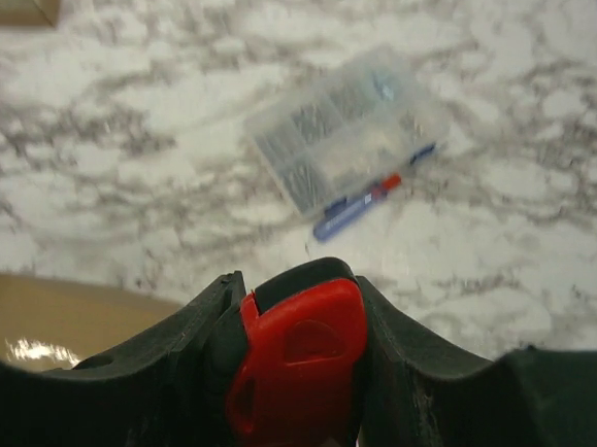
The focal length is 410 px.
the spot at pixel (x=341, y=230) depth from viewpoint ... 18.6 inches
the spot at pixel (x=458, y=69) depth from viewpoint ... 20.4 inches
the spot at pixel (x=443, y=46) depth from viewpoint ... 20.7 inches
the spot at pixel (x=322, y=137) depth from viewpoint ... 18.6 inches
the spot at pixel (x=554, y=191) depth from viewpoint ... 18.8 inches
the spot at pixel (x=371, y=265) depth from viewpoint ... 18.2 inches
distance from camera to the spot at pixel (x=488, y=67) ... 20.4 inches
line length the spot at pixel (x=322, y=137) to the spot at pixel (x=554, y=191) ... 11.4 inches
